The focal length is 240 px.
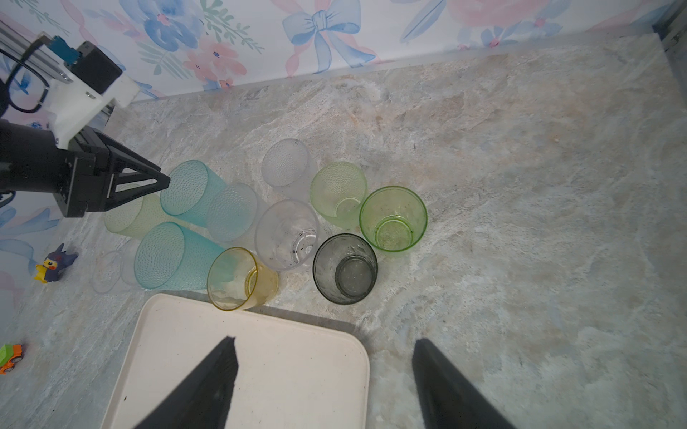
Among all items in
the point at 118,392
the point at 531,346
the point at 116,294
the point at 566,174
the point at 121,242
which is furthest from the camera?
the point at 121,242

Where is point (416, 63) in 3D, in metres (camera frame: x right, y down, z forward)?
(0.163, -0.252, 0.430)

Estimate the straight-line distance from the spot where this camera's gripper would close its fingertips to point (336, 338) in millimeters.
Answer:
243

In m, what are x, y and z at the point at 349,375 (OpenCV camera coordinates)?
(0.030, 0.187, 0.297)

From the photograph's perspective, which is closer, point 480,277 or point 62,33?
point 480,277

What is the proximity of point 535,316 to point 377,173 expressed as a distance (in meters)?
0.25

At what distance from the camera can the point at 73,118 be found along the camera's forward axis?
8.93 inches

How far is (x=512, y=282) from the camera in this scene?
0.932 feet

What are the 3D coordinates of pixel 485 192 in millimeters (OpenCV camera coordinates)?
(217, -26, 326)

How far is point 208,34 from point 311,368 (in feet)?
1.93

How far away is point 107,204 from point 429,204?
1.303 ft

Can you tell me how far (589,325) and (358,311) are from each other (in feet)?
0.80

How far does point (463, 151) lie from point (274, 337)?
0.37m

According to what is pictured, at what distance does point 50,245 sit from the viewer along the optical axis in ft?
1.83

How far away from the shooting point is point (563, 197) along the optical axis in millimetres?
298

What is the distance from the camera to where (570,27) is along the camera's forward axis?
381 mm

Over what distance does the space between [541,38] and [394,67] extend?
0.23m

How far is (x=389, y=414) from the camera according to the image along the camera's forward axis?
0.28 metres

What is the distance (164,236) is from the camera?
31.3 cm

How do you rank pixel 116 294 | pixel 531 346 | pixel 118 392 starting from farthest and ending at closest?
pixel 116 294 → pixel 118 392 → pixel 531 346

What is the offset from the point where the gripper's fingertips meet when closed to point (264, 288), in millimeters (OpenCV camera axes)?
(-78, 40, 220)

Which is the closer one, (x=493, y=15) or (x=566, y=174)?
(x=566, y=174)

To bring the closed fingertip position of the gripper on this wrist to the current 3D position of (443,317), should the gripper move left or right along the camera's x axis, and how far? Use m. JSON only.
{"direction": "right", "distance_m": 0.144}

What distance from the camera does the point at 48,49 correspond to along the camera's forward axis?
0.21 metres

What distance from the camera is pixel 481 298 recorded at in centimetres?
28.8

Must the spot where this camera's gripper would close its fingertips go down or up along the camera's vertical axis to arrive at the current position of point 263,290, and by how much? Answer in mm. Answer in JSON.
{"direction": "down", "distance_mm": 43}

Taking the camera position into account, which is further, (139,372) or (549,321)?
(139,372)
